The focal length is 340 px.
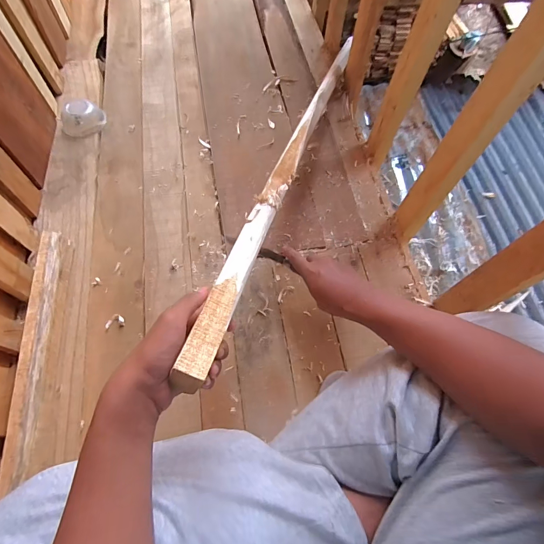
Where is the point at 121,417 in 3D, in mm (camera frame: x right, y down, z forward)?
(-130, 125, 293)

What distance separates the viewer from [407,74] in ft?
1.96

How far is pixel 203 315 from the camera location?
345 mm

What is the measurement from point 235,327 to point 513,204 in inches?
52.11

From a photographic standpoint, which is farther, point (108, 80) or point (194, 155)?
point (108, 80)

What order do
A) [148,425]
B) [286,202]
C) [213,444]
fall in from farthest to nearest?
[286,202] > [213,444] > [148,425]

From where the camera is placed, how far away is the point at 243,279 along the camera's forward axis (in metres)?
0.39

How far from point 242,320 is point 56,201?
1.510 ft

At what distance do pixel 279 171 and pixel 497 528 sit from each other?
48.1cm

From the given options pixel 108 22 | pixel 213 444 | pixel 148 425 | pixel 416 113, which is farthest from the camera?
pixel 416 113

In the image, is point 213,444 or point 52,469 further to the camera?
point 213,444

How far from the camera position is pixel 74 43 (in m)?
0.91

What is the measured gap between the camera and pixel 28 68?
2.254 feet

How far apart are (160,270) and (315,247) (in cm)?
30.1

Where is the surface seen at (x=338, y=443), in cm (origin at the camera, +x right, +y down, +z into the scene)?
(8.0, 20.7, 41.7)

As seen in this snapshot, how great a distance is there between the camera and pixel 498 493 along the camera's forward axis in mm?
329

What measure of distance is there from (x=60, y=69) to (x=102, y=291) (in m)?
0.65

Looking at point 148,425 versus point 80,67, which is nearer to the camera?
point 148,425

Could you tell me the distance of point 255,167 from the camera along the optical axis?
74.0 cm

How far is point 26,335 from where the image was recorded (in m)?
0.52

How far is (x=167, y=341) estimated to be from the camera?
1.024 ft

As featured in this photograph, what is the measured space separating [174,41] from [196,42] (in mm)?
61

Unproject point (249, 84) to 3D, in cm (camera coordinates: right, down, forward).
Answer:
(-5.8, -47.5, 84.8)
